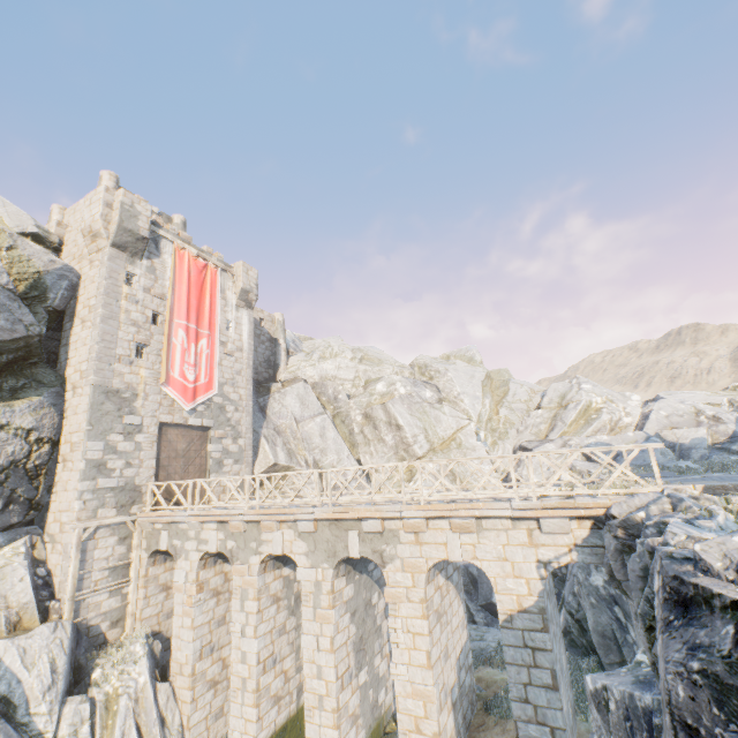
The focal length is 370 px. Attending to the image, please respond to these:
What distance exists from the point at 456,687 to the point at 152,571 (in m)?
12.5

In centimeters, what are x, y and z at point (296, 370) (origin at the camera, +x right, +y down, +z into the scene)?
(-600, 14, 3072)

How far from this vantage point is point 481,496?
9.68 metres

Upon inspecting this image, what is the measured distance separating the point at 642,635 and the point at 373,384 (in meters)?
27.6

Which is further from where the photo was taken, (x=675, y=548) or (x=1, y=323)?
(x=1, y=323)

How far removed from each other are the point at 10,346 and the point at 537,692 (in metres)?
20.4

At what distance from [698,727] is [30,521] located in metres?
20.5

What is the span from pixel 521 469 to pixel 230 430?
19.2m

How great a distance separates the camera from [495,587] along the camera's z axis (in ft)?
30.6

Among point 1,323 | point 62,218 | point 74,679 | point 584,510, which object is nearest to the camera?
point 584,510

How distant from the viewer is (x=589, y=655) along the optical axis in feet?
45.4

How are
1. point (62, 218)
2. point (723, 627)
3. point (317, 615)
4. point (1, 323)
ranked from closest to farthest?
point (723, 627), point (317, 615), point (1, 323), point (62, 218)

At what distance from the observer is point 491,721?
438 inches

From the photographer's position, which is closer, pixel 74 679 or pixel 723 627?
pixel 723 627

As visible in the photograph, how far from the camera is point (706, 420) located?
2536 centimetres

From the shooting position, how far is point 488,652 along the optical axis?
1634 centimetres

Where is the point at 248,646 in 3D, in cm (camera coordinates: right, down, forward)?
(-398, 915, 1218)

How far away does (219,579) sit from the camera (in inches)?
579

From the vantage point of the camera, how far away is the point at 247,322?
78.5 ft

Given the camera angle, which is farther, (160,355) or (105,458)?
(160,355)

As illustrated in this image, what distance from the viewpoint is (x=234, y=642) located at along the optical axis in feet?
41.0

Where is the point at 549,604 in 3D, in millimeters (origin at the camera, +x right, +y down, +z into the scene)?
(4795, 6266, 9805)

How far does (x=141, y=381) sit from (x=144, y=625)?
10062mm
